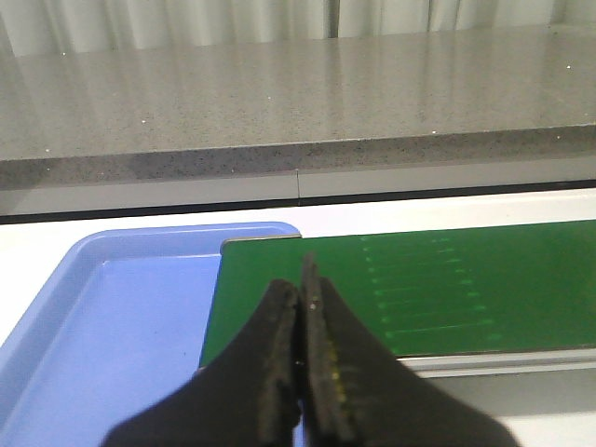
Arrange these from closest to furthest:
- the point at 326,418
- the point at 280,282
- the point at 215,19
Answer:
the point at 326,418 < the point at 280,282 < the point at 215,19

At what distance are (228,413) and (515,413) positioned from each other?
36.4cm

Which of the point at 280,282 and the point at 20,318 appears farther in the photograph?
the point at 20,318

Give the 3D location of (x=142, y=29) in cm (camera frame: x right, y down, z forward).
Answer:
(-38.0, -42.3, 112.2)

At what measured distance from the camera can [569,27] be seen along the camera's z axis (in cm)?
104.2

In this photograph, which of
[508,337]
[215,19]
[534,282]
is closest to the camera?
[508,337]

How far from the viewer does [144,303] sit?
0.471 metres

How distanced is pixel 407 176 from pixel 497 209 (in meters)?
0.121

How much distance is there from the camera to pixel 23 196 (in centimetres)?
61.0

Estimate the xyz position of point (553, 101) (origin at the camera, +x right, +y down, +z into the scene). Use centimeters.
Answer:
(35.5, -14.0, 64.1)

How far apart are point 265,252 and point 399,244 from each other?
125 mm

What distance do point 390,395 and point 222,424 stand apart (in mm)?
25

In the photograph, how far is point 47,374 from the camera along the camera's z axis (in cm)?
39.8

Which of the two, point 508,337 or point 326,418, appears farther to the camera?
point 508,337

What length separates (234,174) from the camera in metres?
0.604

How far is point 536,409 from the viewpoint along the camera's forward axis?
0.356 metres

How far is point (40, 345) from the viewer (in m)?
0.416

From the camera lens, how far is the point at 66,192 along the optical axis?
0.611 meters

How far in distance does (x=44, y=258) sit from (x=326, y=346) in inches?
22.23

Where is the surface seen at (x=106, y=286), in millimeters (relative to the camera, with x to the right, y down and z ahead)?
(-208, 91, 499)

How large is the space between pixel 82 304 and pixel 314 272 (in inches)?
17.00

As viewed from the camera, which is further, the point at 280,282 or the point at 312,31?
the point at 312,31

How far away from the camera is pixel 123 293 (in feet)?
1.595
